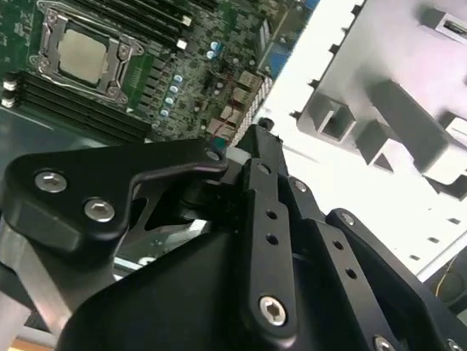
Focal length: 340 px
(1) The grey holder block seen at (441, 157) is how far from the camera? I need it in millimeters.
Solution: Approximately 234 millimeters.
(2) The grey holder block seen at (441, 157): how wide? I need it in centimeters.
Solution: My estimate is 3.0 centimeters.
